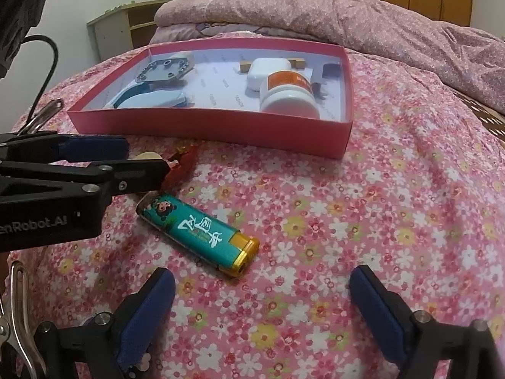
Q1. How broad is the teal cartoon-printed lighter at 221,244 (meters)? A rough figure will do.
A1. About 0.02 meters

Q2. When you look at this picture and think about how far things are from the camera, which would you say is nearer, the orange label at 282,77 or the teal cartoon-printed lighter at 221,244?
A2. The teal cartoon-printed lighter

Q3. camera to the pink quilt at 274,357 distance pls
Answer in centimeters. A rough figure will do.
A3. About 9 centimeters

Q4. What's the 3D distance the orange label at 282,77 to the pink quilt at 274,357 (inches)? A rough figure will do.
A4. About 7 inches

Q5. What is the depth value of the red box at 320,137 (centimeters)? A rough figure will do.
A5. About 14 centimeters

